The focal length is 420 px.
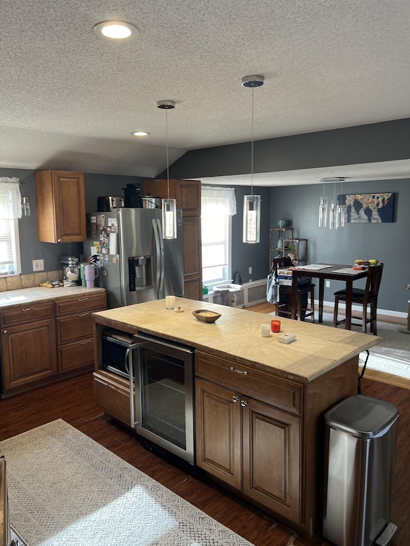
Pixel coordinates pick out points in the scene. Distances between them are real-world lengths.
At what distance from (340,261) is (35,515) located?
6096 mm

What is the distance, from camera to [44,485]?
2607 mm

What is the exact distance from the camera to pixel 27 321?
392 centimetres

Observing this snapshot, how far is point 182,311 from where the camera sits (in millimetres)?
3343

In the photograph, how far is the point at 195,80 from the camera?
227cm

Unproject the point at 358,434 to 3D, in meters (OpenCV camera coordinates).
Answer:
(0.72, 0.76, 1.97)

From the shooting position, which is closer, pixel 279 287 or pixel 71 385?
pixel 71 385

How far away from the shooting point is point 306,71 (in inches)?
82.8

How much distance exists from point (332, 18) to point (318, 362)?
1522mm

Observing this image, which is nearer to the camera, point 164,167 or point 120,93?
point 120,93

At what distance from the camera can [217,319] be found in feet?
9.81

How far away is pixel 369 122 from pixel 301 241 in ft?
14.4

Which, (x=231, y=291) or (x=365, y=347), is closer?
(x=365, y=347)

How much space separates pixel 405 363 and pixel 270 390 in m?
3.22

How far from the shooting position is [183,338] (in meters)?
2.60

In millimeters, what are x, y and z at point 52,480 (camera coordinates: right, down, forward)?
(-966, 1313, 2650)

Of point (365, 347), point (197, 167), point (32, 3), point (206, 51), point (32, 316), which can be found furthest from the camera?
point (197, 167)

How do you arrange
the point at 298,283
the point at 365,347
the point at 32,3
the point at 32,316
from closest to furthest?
1. the point at 32,3
2. the point at 365,347
3. the point at 32,316
4. the point at 298,283

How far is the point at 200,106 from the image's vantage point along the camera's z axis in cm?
284

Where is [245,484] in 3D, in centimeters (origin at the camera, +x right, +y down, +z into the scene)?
(23, 117, 233)

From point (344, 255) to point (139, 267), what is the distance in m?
4.05

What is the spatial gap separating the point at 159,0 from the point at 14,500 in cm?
267

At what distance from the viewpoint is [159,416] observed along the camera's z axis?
2855mm
